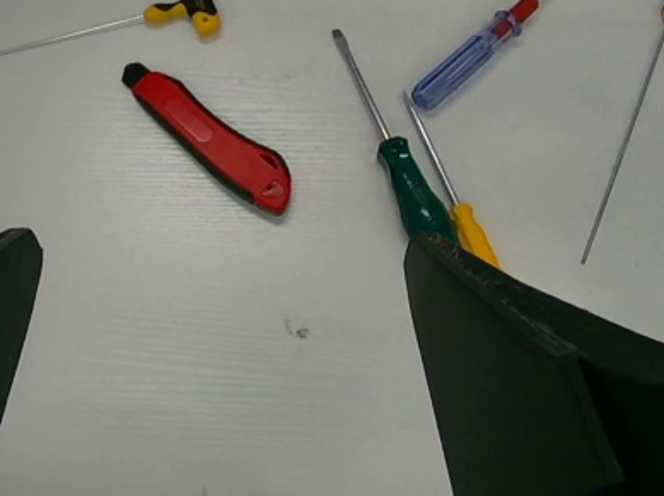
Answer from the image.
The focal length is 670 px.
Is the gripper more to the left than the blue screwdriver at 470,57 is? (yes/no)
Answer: Yes.
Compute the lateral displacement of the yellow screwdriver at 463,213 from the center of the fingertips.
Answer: 15.1 cm right.
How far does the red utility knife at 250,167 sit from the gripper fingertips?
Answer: 30.6 cm.
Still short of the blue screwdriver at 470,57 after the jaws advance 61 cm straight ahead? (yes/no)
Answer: No.
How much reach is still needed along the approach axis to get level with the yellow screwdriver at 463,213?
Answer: 18.1 cm.
